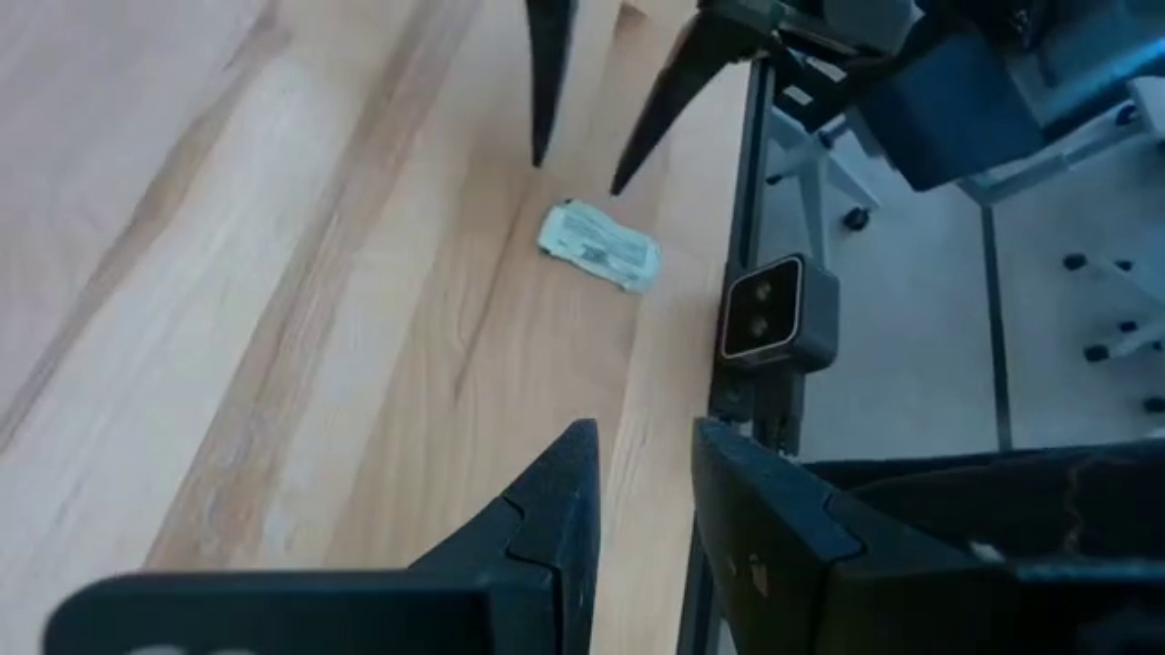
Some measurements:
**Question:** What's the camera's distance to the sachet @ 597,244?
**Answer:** 26.2 cm

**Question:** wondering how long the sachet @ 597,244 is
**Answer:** 5.7 cm

